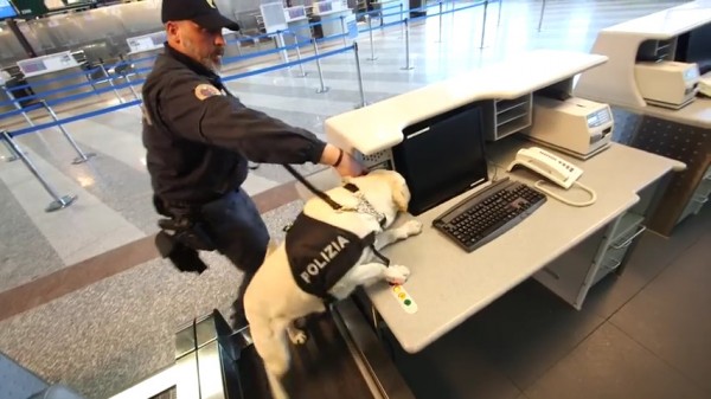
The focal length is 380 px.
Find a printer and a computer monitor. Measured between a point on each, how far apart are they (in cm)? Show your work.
Printer: at (571, 126), depth ≈ 166.2 cm
Computer monitor: at (442, 156), depth ≈ 152.8 cm
Difference in the image plane ≈ 60.8 cm
Depth difference = 166.2 - 152.8 = 13.4 cm
Total distance = √(difference in the image plane² + depth difference²) = √(60.8² + 13.4²) = 62.3 cm
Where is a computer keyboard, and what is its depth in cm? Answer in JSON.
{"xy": [488, 213], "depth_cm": 145.2}
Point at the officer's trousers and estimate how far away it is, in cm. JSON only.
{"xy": [237, 235], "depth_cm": 181.0}
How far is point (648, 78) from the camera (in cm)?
202.3
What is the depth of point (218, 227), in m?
1.753
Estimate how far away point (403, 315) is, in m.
1.186
